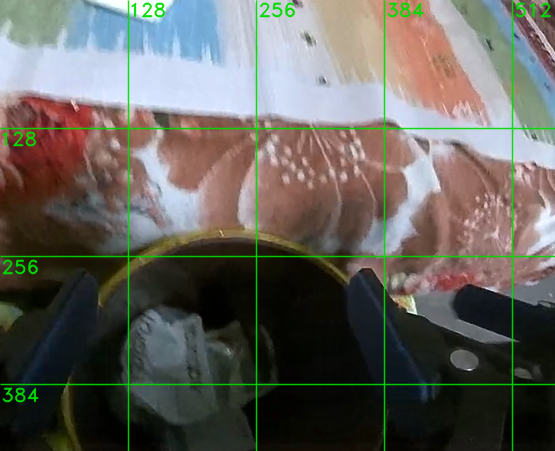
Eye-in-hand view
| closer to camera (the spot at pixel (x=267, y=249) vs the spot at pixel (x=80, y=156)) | The spot at pixel (x=80, y=156). |
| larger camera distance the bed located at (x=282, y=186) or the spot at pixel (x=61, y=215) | The bed located at (x=282, y=186). |
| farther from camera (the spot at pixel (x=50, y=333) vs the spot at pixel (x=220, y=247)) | The spot at pixel (x=220, y=247). |
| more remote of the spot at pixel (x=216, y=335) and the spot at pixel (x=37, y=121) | The spot at pixel (x=216, y=335). |
